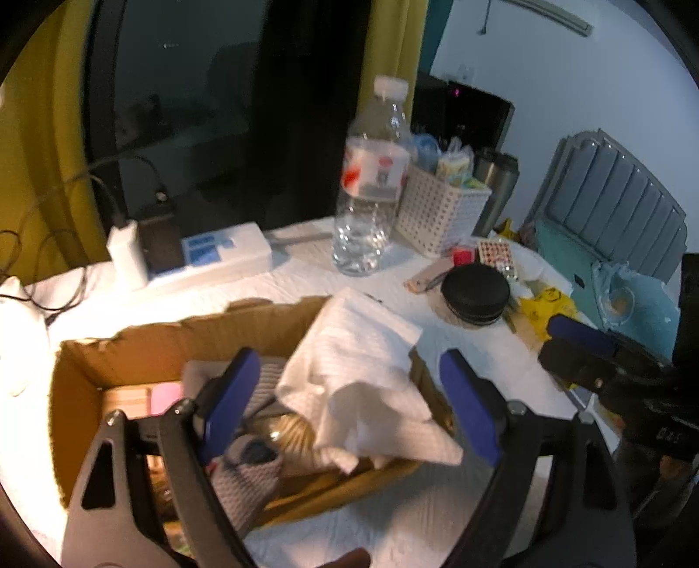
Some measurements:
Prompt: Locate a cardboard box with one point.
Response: (175, 337)

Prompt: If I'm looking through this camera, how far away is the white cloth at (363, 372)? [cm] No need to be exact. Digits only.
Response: 13

